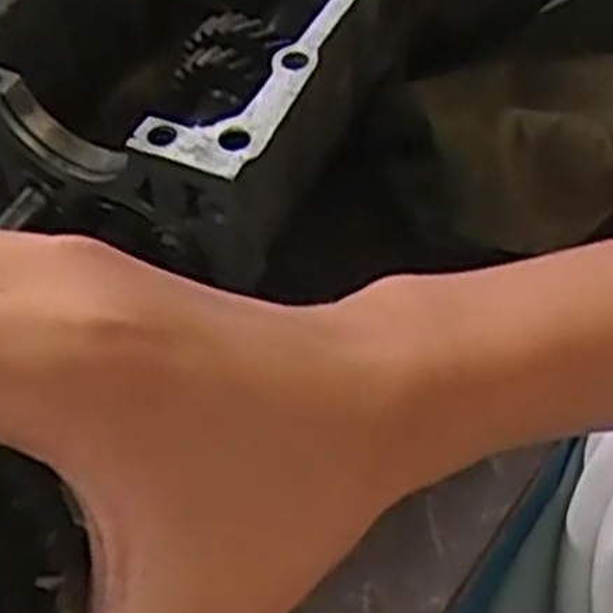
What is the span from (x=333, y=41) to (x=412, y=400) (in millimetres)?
212

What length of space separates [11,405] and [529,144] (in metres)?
0.298

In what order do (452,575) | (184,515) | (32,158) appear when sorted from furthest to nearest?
1. (32,158)
2. (452,575)
3. (184,515)

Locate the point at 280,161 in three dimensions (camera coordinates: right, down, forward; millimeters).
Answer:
(-9, -53, 376)

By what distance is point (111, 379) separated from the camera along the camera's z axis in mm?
167

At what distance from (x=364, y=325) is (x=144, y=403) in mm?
66

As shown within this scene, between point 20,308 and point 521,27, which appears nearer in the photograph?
point 20,308

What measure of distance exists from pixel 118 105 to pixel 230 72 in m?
0.071

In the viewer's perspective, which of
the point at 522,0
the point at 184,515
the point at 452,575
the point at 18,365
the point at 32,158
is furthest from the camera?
the point at 522,0

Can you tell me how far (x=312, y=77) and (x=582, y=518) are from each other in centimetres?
18.5

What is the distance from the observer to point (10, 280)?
0.171 m

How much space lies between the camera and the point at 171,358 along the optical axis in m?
0.173

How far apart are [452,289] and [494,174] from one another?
0.173m

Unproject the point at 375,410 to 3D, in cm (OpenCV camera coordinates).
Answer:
(1.4, 2.1, 20.9)

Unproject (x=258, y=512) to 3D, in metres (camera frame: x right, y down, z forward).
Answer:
(-0.008, 0.037, 0.190)

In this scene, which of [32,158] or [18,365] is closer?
[18,365]

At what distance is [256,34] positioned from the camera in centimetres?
41.6

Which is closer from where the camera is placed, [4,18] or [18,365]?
[18,365]

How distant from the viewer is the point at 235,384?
185mm

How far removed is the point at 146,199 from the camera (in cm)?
36.9

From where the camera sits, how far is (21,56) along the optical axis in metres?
0.407

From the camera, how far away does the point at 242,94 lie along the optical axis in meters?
0.417

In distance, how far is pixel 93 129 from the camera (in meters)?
0.449
